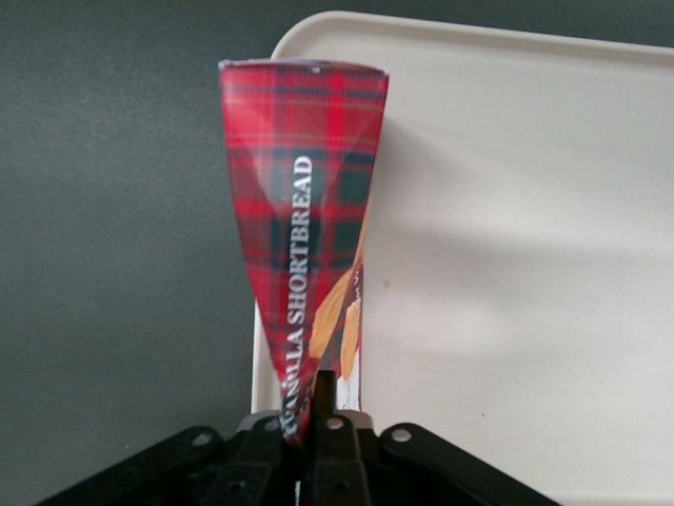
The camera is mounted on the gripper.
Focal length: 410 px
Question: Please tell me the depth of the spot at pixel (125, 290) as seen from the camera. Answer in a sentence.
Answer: The distance between the lens and the spot at pixel (125, 290) is 0.217 m.

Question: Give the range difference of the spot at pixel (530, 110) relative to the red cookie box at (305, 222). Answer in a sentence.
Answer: The distance from the camera to the spot at pixel (530, 110) exceeds that to the red cookie box at (305, 222) by 0.121 m.

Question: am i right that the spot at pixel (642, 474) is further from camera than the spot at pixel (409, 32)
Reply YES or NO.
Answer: YES.

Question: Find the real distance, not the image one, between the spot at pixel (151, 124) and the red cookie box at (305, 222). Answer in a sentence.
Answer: A string stretched from the spot at pixel (151, 124) to the red cookie box at (305, 222) would measure 0.154 m.

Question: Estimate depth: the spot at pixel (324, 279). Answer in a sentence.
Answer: From the viewpoint of this photo, the spot at pixel (324, 279) is 0.095 m away.

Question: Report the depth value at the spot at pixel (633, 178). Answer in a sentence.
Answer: In camera coordinates, the spot at pixel (633, 178) has a depth of 0.221 m.

